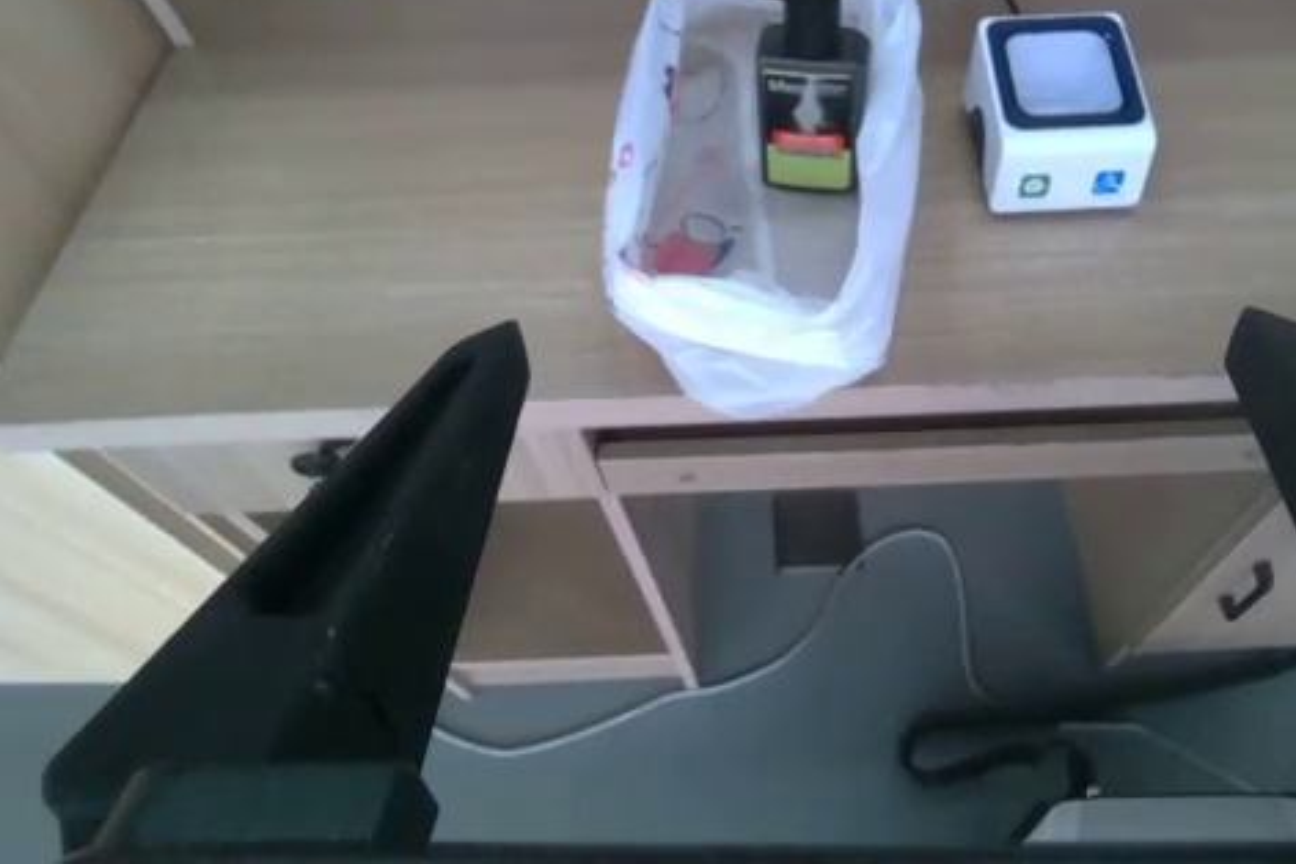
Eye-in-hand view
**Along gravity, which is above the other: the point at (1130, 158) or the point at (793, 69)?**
point at (793, 69)

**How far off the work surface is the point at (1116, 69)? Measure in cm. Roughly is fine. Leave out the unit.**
6

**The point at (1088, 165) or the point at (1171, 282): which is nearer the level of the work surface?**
point at (1171, 282)

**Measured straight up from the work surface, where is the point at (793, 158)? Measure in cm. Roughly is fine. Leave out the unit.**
3

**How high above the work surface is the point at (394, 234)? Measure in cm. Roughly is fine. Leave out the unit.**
0

